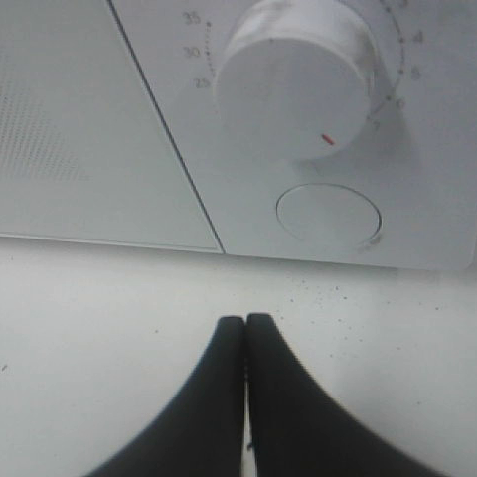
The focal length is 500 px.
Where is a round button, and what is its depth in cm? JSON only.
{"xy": [328, 214], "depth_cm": 15.9}
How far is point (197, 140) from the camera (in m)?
0.149
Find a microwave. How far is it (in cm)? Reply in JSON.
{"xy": [297, 129], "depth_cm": 11.6}
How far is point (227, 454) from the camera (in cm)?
6.5
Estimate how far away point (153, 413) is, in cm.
18.0
